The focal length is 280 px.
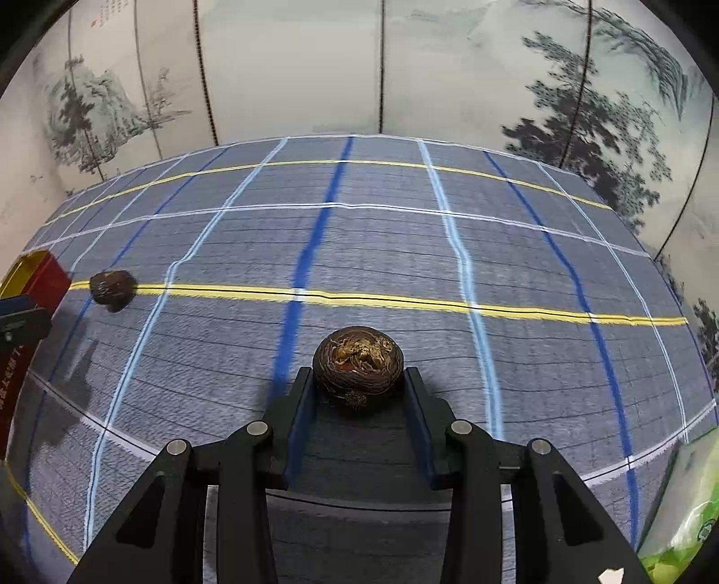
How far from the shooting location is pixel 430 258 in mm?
183

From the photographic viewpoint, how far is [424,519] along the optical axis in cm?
8.4

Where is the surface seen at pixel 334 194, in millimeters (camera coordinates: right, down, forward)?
(-21, -102, 240)

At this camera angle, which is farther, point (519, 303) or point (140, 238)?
point (140, 238)

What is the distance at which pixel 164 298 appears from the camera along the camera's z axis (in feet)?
0.532

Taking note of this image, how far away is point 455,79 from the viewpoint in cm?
46.0

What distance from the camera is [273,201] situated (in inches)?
9.31

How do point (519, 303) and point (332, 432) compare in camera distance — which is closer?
point (332, 432)

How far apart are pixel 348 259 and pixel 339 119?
640 mm

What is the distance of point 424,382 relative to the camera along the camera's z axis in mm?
127

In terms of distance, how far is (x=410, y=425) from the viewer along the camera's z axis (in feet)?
0.308

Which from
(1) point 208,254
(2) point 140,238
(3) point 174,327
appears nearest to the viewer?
(3) point 174,327

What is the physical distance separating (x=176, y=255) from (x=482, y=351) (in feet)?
0.769

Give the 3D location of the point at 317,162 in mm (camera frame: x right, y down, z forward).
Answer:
(-46, -170, 296)

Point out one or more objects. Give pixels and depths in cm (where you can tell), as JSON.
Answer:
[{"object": "red tin", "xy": [45, 274]}, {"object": "blue checked cloth", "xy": [405, 252], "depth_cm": 18.6}, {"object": "dark wrinkled brown fruit", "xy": [357, 364], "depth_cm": 10.7}]

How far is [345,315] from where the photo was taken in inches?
5.98

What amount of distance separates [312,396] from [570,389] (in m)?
0.140

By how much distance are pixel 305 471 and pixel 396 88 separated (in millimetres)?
755
